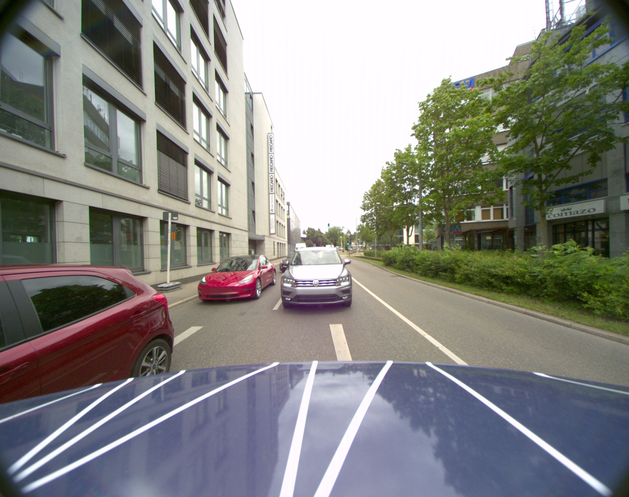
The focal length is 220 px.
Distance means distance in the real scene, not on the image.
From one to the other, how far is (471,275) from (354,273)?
8.05 metres

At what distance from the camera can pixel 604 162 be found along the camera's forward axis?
11764mm

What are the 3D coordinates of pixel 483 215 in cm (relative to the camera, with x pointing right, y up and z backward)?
(1958, 409, -2578)

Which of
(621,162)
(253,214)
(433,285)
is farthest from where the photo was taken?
(253,214)

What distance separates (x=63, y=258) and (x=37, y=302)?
5523mm

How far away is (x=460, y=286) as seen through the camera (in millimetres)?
8289

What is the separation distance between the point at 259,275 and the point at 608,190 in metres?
18.2

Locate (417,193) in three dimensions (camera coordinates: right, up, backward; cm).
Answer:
(1219, 695, -2662)

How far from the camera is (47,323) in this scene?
1846 millimetres

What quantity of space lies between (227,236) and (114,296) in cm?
1449

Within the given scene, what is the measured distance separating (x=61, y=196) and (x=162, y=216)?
3.10m

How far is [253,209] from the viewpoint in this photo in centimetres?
2681

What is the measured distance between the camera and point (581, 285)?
456 centimetres

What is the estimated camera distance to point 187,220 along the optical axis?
10549 mm

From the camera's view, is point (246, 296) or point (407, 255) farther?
point (407, 255)

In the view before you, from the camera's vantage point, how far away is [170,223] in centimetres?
840

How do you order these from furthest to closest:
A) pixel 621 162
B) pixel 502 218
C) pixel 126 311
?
pixel 502 218 > pixel 621 162 > pixel 126 311

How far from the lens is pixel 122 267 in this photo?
7.22 meters

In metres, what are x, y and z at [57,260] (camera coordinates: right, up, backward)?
(-6.19, -0.23, -5.29)

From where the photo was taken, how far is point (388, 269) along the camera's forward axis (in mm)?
16601

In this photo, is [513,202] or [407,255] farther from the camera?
[513,202]

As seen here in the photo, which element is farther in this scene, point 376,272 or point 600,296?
point 376,272

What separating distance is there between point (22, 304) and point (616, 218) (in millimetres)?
20110
